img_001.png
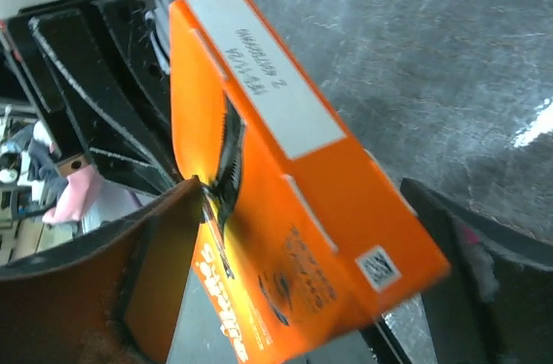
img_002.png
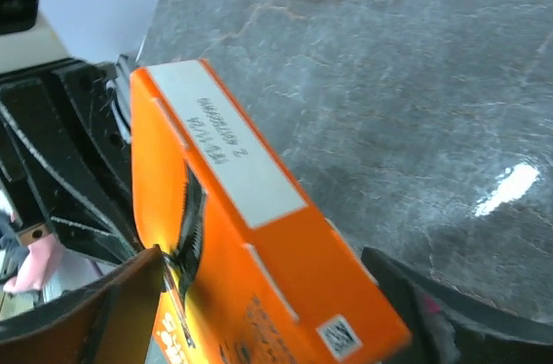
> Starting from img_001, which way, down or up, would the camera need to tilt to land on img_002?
up
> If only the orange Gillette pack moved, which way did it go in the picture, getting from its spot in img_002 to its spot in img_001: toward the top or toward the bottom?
toward the top
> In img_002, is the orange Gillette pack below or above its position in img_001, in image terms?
below
